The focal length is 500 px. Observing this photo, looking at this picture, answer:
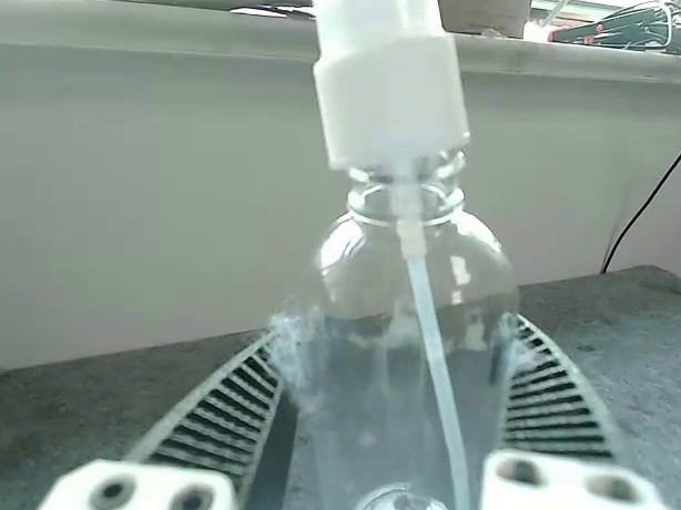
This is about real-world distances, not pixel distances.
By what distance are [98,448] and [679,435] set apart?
412 mm

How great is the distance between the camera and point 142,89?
0.35m

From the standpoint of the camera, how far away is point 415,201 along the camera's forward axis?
0.09 m

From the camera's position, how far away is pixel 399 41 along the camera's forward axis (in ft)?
0.30

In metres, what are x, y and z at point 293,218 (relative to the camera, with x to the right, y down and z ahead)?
(-0.042, -0.032, 0.441)

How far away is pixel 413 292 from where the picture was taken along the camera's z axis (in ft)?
0.31

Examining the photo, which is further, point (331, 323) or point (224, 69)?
point (224, 69)

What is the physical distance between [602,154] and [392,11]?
56.4 cm

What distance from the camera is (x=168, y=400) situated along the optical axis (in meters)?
0.38

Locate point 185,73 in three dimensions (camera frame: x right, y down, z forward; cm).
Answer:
(-11.1, -13.1, 36.0)

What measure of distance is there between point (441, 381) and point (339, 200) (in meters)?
0.36

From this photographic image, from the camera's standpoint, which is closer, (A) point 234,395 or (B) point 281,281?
(A) point 234,395

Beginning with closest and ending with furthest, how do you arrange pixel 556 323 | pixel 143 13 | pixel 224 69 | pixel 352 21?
pixel 352 21, pixel 143 13, pixel 224 69, pixel 556 323

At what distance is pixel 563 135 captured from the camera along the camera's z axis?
538mm

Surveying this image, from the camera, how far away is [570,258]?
24.26 inches

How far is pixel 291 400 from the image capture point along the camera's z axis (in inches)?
4.16

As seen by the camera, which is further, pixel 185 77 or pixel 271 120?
pixel 271 120

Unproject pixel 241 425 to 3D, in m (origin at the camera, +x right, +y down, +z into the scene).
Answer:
(-0.018, 0.031, 0.092)

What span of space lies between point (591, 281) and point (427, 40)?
2.065 feet

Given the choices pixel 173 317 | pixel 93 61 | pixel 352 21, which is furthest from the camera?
pixel 173 317

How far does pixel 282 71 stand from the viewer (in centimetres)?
38.8

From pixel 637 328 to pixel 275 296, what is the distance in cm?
37.9

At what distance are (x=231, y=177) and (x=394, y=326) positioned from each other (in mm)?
332
